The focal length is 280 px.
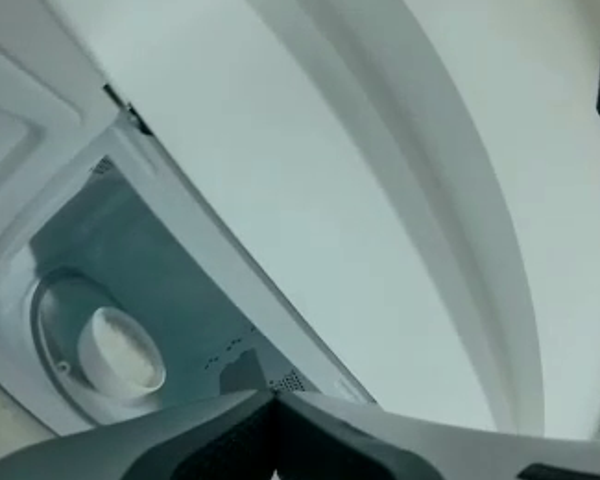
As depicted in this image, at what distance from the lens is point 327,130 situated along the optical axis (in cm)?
51.4

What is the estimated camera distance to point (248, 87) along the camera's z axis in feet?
1.48

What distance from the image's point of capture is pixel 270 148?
1.569 ft

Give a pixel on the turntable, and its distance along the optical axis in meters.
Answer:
[58,320], 0.222 meters

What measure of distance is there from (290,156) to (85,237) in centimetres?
36.2

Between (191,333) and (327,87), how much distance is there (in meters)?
0.52

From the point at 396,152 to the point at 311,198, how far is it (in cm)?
22.5

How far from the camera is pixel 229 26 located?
1.386ft

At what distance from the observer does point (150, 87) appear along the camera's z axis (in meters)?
0.39

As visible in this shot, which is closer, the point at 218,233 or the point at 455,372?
the point at 218,233

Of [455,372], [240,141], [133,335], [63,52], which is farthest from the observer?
[455,372]

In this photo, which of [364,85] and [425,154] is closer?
[364,85]

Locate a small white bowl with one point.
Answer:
(120,351)

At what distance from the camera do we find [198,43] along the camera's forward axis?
1.339 ft

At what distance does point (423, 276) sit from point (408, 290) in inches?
2.16

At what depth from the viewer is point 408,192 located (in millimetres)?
601

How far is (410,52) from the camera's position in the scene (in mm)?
441

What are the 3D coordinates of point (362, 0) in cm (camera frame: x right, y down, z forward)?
(12.1, -44.0, 42.1)

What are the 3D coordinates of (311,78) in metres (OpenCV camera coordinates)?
(0.024, -0.307, 0.489)
